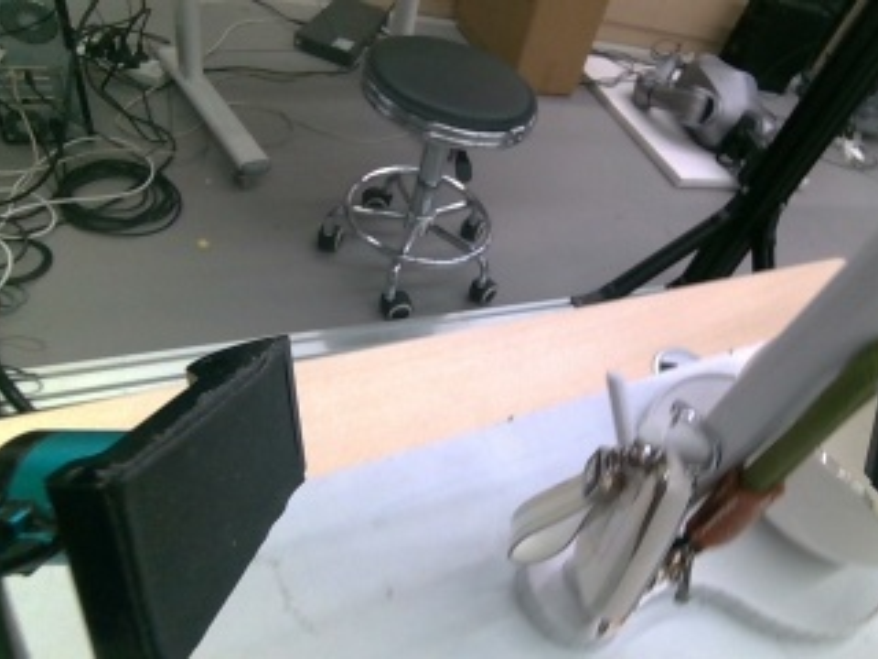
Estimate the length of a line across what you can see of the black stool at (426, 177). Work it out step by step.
True span ~ 52.8 cm
Opposite edges: (394, 316), (457, 46)
Span in pixels = sqrt((457 - 394)**2 + (316 - 46)**2) = 277 px
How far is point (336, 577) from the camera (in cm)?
26.0
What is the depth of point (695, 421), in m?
0.196
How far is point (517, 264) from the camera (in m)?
1.477
